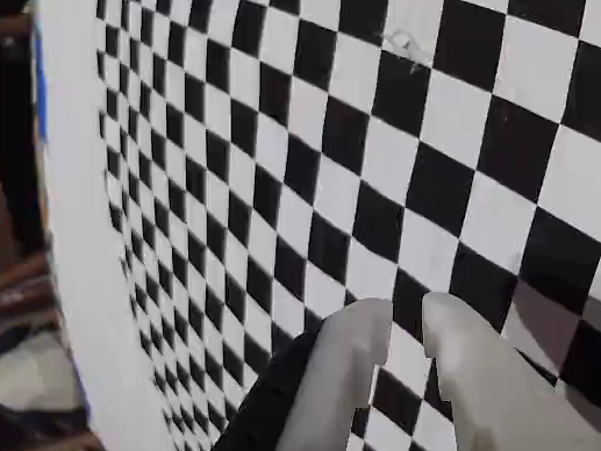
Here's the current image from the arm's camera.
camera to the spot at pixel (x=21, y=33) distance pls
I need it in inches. Roughly 28.8 in from the viewpoint.
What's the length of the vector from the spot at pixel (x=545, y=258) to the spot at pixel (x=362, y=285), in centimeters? It's about 7.3 cm.
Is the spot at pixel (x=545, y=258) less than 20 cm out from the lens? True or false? true
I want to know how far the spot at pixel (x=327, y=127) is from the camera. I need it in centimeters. 19.9 cm, roughly.
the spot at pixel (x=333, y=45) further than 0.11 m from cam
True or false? true
